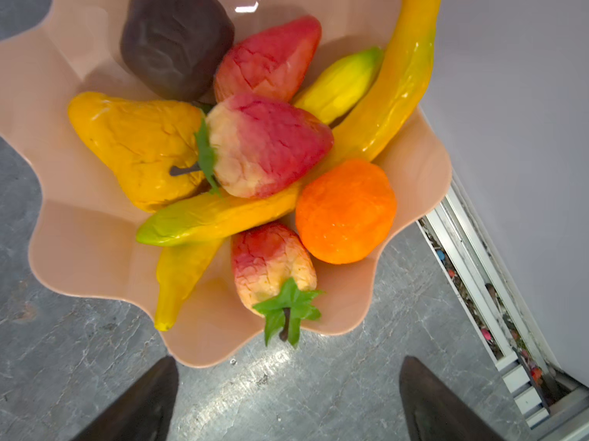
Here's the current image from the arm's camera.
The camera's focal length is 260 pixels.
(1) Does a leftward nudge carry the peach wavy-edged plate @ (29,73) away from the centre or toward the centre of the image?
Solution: away from the centre
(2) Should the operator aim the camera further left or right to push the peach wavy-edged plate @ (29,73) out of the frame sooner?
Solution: right
